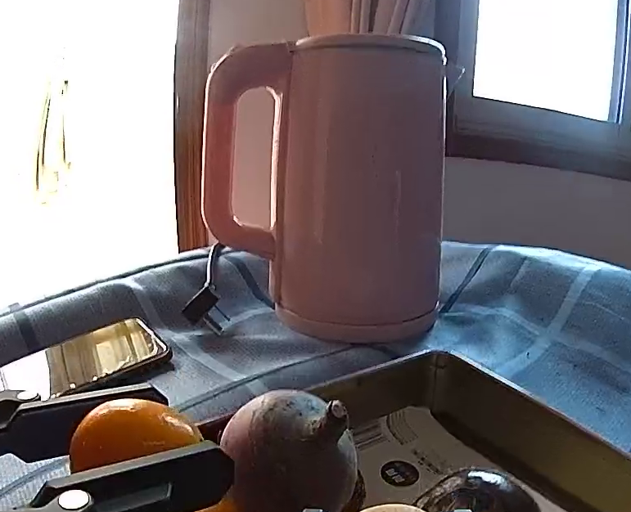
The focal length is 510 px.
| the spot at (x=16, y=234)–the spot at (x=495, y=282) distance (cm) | 234.6 |
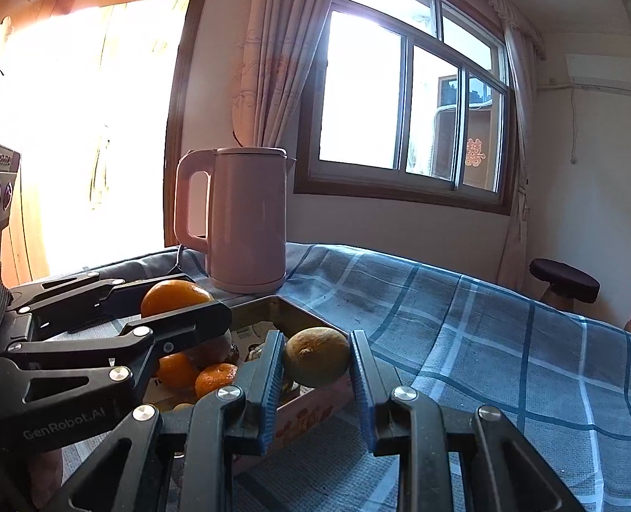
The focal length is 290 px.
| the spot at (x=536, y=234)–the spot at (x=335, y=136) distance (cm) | 194.7 |
